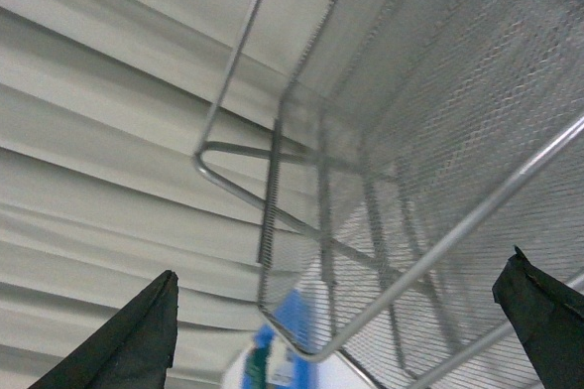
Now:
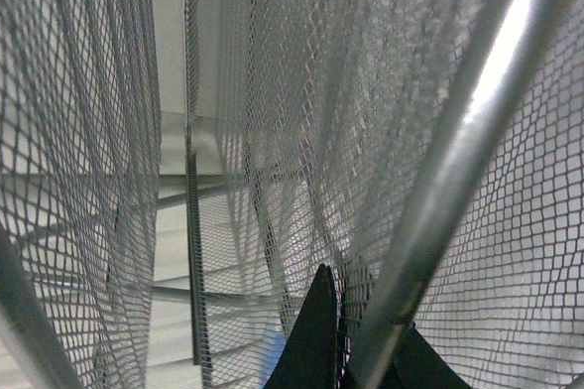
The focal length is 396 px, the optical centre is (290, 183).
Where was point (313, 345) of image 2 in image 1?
on the gripper
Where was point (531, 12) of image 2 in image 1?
out of view
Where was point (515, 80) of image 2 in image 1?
out of view
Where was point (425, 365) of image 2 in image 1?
on the gripper
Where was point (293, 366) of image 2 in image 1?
on the gripper
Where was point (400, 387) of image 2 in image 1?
on the gripper
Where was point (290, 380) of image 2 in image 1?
on the gripper
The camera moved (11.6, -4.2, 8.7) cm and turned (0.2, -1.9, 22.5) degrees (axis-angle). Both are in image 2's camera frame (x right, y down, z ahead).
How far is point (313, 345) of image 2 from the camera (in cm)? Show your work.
Match in image 1: it moves with the camera, so can't triangulate
Depth ≈ 6.9 cm
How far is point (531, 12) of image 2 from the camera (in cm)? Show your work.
Match in image 1: out of view, so can't triangulate
Depth ≈ 10.7 cm
